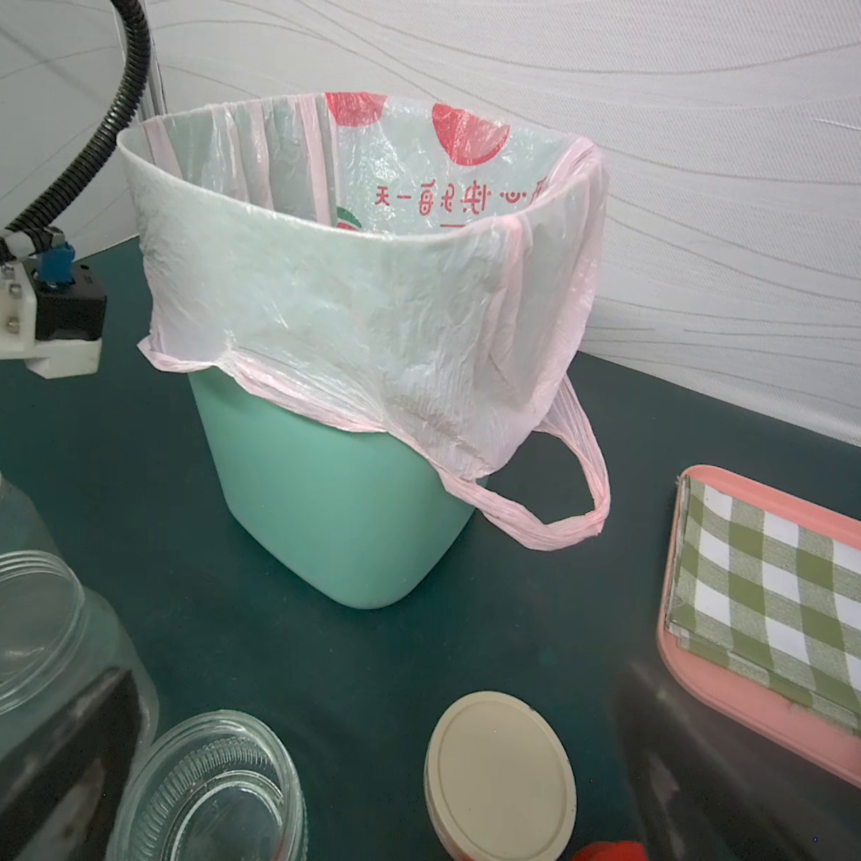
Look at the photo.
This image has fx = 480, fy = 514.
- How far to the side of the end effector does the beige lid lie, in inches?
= 2.7 to the right
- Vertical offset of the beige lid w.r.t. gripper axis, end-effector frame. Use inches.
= 7.7 down
